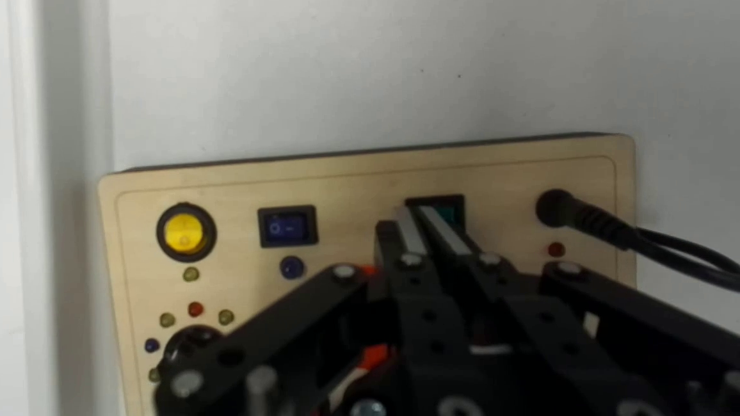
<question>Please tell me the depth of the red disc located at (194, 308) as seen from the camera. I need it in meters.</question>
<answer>0.172 meters</answer>
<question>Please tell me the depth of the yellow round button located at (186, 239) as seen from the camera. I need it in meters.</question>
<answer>0.170 meters</answer>
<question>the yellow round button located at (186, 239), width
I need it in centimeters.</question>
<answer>1.5 centimeters</answer>
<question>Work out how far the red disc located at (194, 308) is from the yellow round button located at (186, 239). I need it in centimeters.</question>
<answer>2.6 centimeters</answer>
